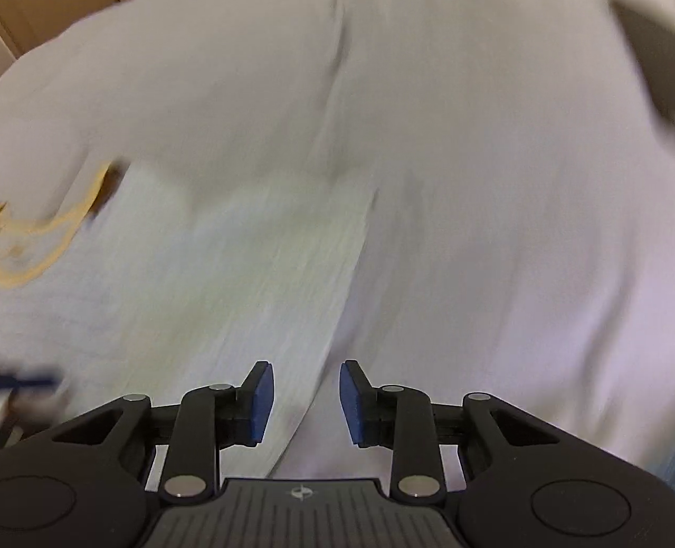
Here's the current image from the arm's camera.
Operator: How far away from the viewer does the surface at x=257, y=349 sit? (in centimetres) No need to be exact. Answer in a sentence.
Robot: From where the picture was taken, the surface at x=257, y=349 is about 18 cm away.
Operator: Depth of the surface at x=137, y=411 from the viewer? (in centimetres) No need to be exact. Answer in a sentence.
Robot: The distance between the camera and the surface at x=137, y=411 comes out to 8 cm.
Operator: how far away is the surface at x=425, y=441 from the camera in this shot
(in centimetres) No need to be exact. Answer in a sentence.
Robot: The distance between the lens and the surface at x=425, y=441 is 7 cm.
